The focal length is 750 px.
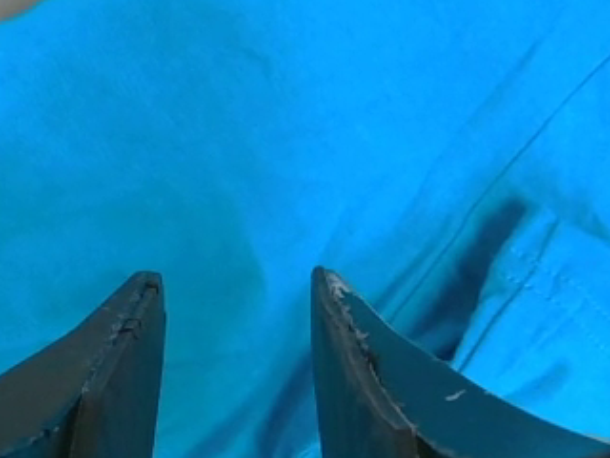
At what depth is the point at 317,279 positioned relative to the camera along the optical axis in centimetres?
14.0

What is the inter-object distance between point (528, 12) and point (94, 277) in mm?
121

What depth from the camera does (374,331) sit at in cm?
11.0

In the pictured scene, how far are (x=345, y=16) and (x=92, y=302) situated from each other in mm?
87

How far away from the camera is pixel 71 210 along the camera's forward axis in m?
0.156

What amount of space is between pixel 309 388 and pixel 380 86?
0.242 ft

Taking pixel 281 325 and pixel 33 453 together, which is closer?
pixel 33 453

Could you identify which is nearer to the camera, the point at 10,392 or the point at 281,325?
the point at 10,392

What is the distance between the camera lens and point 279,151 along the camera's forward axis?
0.559ft

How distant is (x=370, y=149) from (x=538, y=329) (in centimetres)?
5.5

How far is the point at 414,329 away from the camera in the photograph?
184 mm

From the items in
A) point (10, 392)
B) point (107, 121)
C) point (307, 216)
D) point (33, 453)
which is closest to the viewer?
point (33, 453)

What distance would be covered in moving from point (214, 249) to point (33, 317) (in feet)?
0.140

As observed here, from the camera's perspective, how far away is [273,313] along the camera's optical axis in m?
0.177

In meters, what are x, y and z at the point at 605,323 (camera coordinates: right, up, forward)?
(0.070, -0.022, 0.183)

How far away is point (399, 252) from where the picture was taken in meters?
0.185

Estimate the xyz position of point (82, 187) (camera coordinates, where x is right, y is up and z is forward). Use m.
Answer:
(-0.048, 0.009, 0.156)

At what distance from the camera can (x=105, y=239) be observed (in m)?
0.160

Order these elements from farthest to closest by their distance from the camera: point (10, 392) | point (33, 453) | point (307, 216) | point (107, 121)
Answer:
point (307, 216) → point (107, 121) → point (10, 392) → point (33, 453)

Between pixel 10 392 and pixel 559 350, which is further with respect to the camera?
pixel 559 350

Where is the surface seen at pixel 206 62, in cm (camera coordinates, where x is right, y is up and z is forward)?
(-2.2, 3.6, 16.0)

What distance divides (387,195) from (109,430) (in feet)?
0.356

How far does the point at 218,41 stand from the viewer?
0.525 feet
